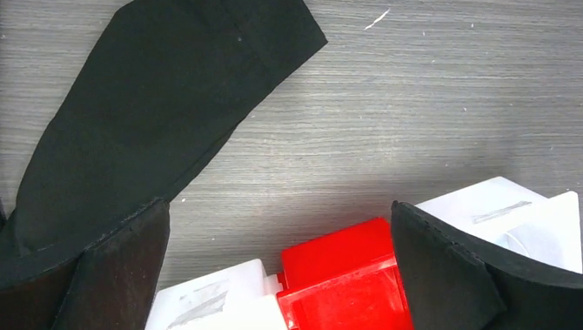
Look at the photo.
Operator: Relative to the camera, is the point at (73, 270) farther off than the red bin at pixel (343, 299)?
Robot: no
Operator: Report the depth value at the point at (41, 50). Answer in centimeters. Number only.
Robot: 27.6
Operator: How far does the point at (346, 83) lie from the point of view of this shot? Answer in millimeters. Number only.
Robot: 316
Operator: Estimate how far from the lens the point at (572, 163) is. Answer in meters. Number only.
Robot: 0.370
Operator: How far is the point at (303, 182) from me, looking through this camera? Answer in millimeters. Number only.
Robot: 337
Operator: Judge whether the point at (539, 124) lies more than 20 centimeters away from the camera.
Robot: yes
